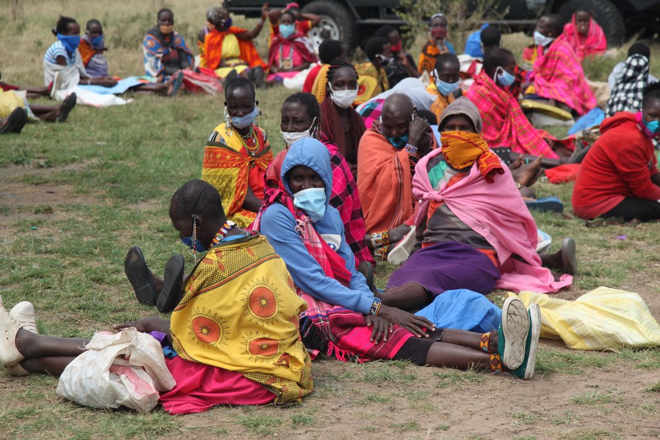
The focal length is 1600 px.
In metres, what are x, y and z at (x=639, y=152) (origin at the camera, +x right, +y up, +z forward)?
(2.39, 0.52, 12.32)

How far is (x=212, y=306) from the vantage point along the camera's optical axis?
6422 mm

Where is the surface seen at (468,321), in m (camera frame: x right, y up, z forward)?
(0.71, -0.52, 8.12)

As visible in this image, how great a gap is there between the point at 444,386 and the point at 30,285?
3.23m

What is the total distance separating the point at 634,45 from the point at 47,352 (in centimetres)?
1315

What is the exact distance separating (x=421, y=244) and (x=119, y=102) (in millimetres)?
12926

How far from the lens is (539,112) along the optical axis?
66.5ft

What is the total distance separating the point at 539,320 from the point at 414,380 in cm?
66

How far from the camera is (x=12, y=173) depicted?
49.3 feet

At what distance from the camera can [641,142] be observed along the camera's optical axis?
12320mm

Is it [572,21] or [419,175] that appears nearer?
[419,175]

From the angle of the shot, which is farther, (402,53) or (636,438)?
(402,53)

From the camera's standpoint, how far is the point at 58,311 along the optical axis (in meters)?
8.75

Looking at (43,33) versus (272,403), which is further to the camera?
(43,33)

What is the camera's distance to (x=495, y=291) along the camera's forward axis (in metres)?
9.93

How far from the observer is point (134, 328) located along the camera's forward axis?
643 centimetres

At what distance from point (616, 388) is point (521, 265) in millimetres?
3151

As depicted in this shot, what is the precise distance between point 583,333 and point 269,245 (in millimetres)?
2150

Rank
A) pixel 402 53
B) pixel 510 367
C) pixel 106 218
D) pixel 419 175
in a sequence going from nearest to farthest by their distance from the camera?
pixel 510 367, pixel 419 175, pixel 106 218, pixel 402 53

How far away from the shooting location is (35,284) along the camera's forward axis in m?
9.45

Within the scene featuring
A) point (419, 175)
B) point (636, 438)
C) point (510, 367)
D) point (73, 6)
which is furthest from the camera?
point (73, 6)

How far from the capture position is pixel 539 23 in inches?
869

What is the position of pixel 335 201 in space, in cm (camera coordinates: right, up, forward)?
(3, 11, 971)
